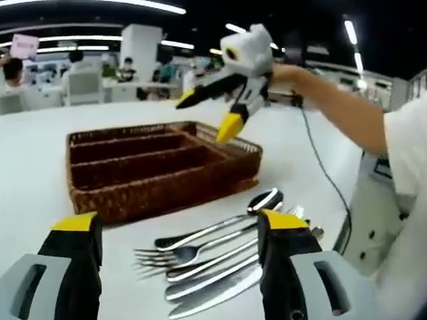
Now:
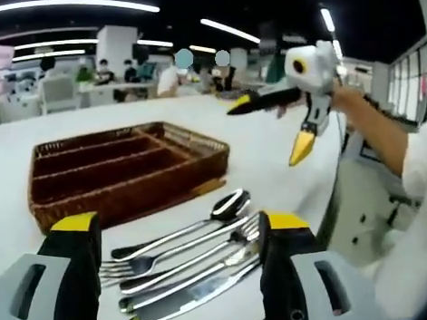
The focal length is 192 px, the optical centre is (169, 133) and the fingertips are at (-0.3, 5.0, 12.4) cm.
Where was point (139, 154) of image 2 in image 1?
[177, 150]
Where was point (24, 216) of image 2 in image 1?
[60, 202]
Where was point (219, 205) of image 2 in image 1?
[255, 202]
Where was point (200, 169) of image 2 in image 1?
[237, 168]
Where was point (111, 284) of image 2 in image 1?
[157, 272]
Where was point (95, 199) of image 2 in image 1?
[140, 189]
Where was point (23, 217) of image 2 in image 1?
[58, 202]
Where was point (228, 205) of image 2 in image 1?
[263, 203]
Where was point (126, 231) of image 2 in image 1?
[168, 222]
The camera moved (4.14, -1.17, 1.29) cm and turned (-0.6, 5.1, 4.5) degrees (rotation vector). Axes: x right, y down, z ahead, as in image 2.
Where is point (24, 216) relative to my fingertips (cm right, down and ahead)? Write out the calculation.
In image 1: (60, 202)
Lens distortion: too large to triangulate
Estimated depth ~ 21.0 cm
Right of the camera ~ -21.9 cm
Down from the camera ~ 12.5 cm
Offset = (right, down, depth) - fingertips = (-21.9, 12.5, 21.0) - (-0.3, 5.0, 12.4) = (-21.6, 7.5, 8.6) cm
If I closed now, would that point be between the fingertips? no
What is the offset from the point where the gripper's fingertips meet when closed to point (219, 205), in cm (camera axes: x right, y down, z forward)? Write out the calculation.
In image 1: (255, 202)
Lens distortion: too large to triangulate
Estimated depth ~ 24.4 cm
Right of the camera ~ 6.9 cm
Down from the camera ~ 9.8 cm
Offset = (right, down, depth) - fingertips = (6.9, 9.8, 24.4) - (-0.3, 5.0, 12.4) = (7.2, 4.8, 12.0) cm
If I closed now, would that point be between the fingertips? no
